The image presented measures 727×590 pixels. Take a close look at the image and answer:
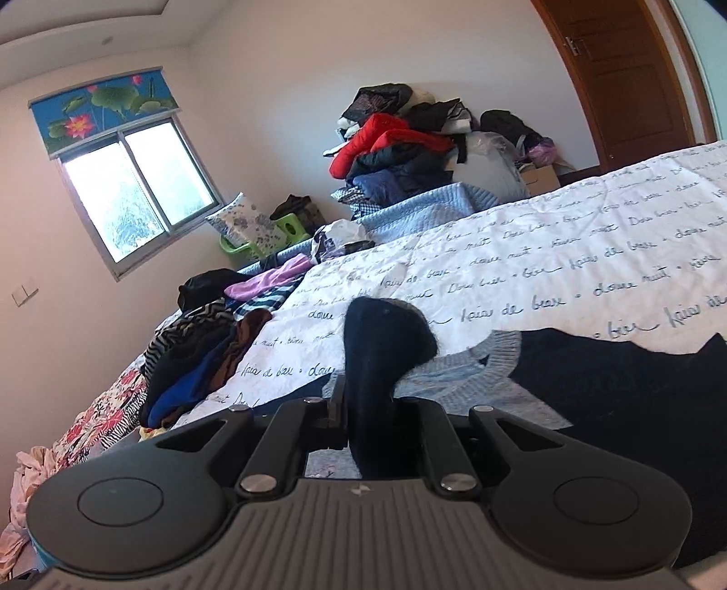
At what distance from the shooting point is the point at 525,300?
33.2 cm

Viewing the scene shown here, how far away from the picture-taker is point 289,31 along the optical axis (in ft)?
6.639

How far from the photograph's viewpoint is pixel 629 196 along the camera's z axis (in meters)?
0.373

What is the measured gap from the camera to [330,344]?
1.511 ft

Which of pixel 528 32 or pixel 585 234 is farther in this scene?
pixel 528 32

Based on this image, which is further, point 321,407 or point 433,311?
point 433,311

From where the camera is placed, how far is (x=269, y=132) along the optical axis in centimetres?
259.8

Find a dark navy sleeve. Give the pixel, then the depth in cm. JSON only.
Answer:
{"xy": [382, 359], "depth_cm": 9.4}

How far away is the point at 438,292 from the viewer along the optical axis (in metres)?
0.440

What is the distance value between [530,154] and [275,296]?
173.7cm

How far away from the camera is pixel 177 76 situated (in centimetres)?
222.5

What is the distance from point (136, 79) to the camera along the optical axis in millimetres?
1883

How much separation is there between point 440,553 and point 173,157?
9.455 ft

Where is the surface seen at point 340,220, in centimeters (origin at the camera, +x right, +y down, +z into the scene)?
(-6.0, -25.6, 103.8)

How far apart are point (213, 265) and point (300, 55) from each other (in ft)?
5.842

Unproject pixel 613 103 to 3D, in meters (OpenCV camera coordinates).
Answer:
(1.664, -1.314, 1.469)

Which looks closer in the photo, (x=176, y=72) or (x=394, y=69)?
(x=394, y=69)

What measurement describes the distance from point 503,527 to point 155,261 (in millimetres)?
2398
